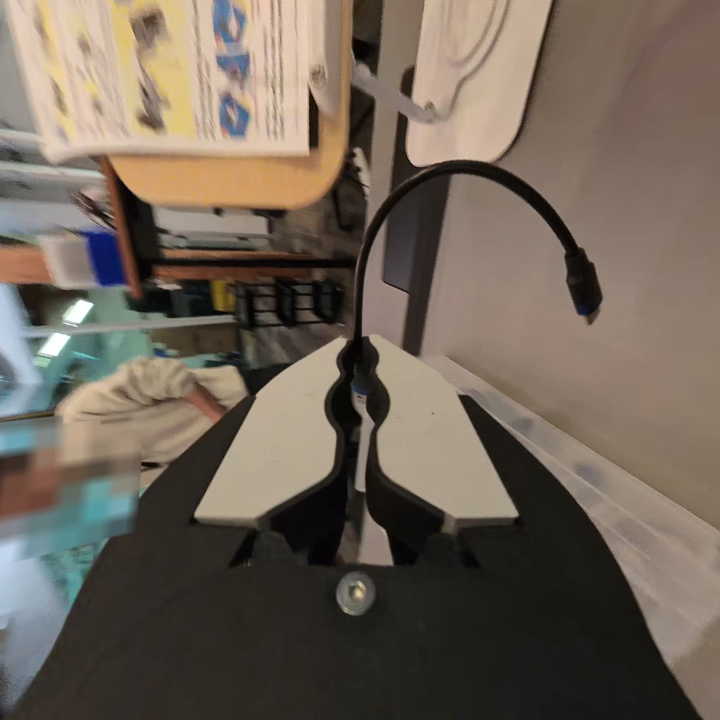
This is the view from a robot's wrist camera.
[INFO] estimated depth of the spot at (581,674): 4.0 cm
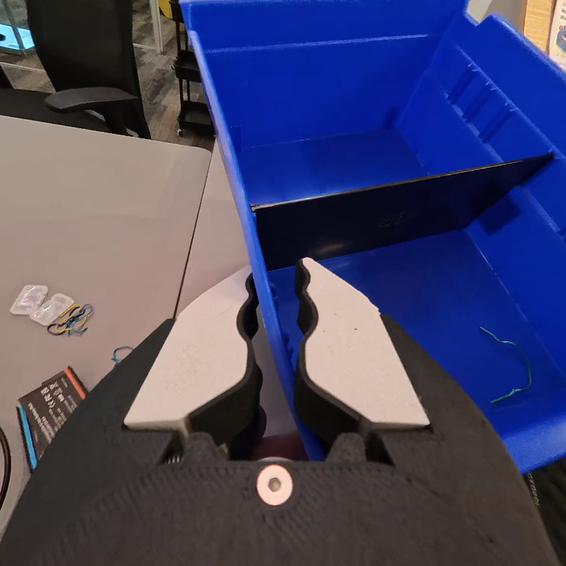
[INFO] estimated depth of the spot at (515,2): 367.9 cm
